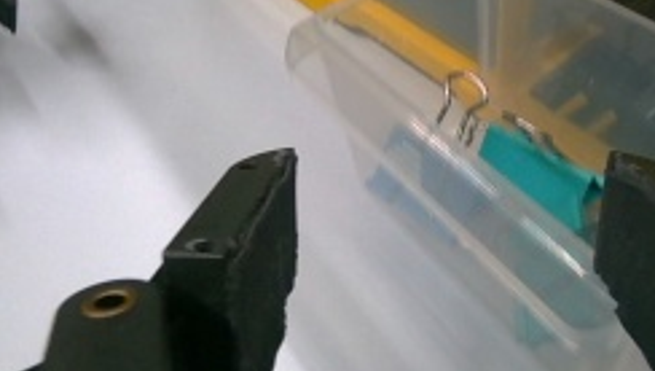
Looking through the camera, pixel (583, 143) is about 203 mm away.
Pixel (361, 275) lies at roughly 234 mm from the camera.
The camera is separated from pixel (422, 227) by 232 mm.
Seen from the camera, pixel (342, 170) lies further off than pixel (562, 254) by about 149 mm.
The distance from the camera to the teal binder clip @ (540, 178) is 189 mm.
